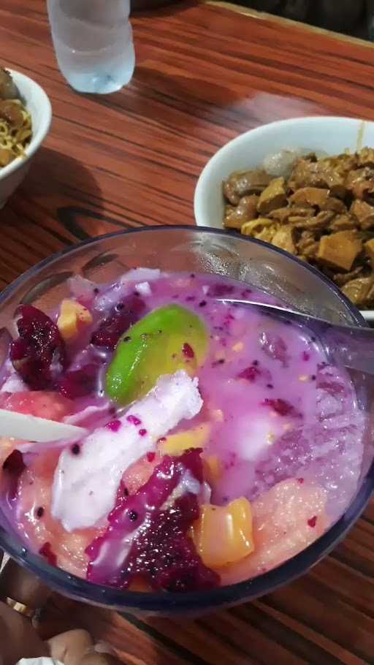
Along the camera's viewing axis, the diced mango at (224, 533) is 0.34 meters out.
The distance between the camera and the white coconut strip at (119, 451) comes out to 0.36 meters.
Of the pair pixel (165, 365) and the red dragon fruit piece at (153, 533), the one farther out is pixel (165, 365).
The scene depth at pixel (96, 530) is 0.35 meters.
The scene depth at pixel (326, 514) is 0.34 meters.
